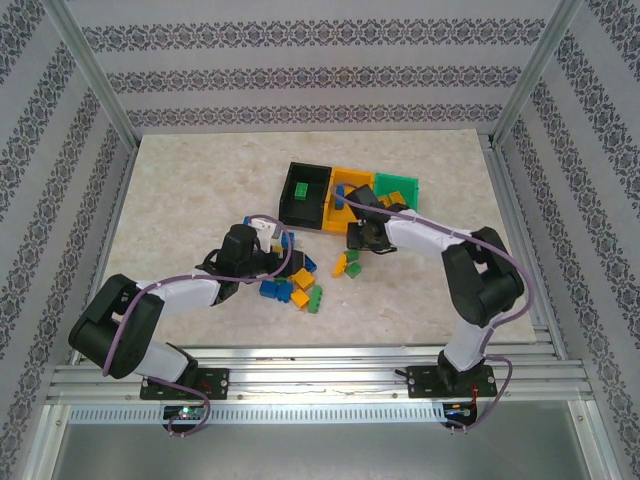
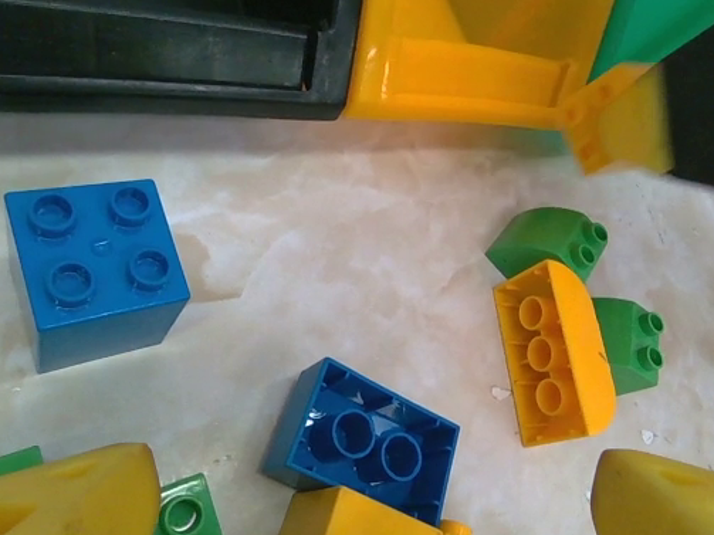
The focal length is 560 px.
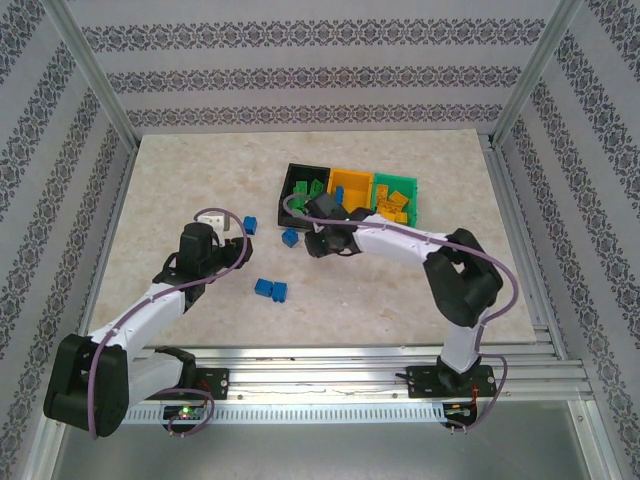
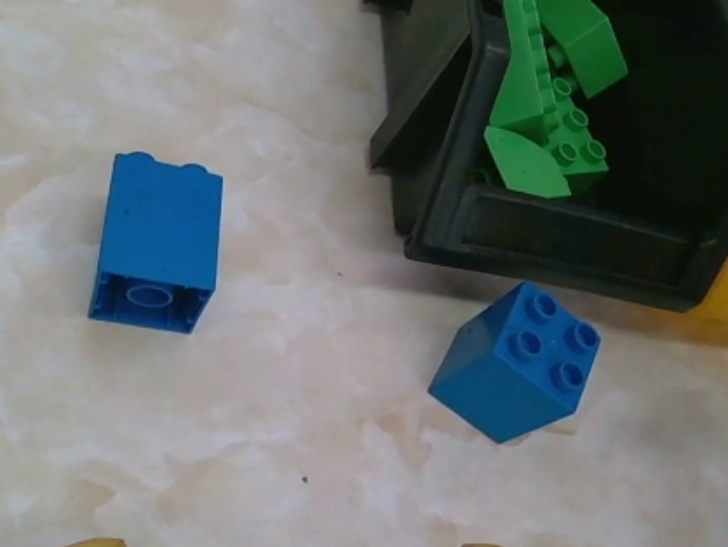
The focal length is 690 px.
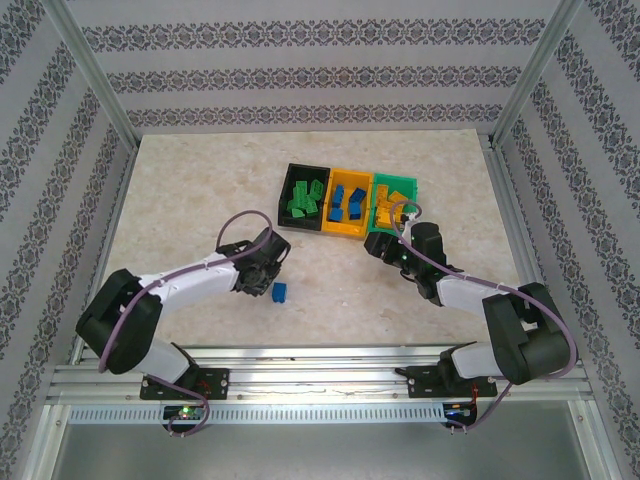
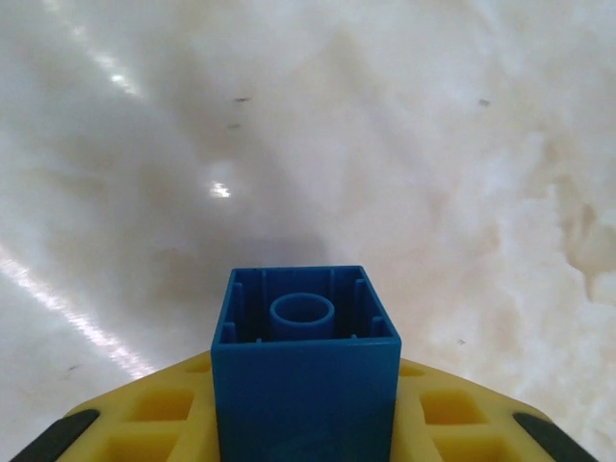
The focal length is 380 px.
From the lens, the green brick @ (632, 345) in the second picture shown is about 8.4 inches away.
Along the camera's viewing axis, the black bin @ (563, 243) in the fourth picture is 9.6 inches out.
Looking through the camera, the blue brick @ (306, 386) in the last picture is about 2.5 inches away.
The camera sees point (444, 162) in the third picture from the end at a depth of 8.5 inches.
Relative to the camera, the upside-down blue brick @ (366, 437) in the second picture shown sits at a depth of 6.1 inches.
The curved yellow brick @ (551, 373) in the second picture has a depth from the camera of 8.0 inches.
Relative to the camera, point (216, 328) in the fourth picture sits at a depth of 8.4 inches.
